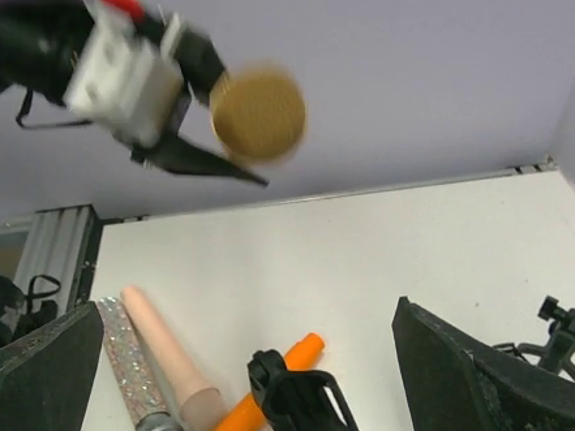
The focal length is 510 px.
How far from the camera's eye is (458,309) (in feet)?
2.07

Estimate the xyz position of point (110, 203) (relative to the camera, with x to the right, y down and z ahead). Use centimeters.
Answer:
(-29.0, -1.9, 82.9)

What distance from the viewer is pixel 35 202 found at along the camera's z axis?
81.2 centimetres

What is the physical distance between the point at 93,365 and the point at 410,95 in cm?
68.2

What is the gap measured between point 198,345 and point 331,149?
360 mm

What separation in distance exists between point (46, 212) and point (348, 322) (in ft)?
1.72

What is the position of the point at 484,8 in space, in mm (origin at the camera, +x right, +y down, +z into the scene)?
(249, -262, 673)

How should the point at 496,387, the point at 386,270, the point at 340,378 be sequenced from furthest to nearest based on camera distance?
the point at 386,270, the point at 340,378, the point at 496,387

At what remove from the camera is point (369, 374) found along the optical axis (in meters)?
0.58

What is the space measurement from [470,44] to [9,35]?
22.96 inches

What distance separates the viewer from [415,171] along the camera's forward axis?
0.84 m

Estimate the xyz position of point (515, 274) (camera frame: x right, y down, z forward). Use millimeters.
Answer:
(293, 76, 662)

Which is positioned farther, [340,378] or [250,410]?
[340,378]

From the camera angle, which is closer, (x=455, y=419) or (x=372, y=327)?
(x=455, y=419)

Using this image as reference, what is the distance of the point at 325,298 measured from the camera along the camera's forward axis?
659mm

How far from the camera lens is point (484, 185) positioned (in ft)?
2.57

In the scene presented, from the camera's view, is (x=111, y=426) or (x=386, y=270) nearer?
(x=111, y=426)

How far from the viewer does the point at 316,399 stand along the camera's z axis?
0.25 meters

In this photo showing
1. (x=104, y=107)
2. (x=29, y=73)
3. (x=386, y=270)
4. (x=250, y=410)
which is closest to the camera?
(x=104, y=107)

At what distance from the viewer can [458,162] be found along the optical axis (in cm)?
83.7

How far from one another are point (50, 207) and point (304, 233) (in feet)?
1.38

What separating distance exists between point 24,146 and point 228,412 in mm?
489

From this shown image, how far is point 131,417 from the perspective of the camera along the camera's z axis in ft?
1.72
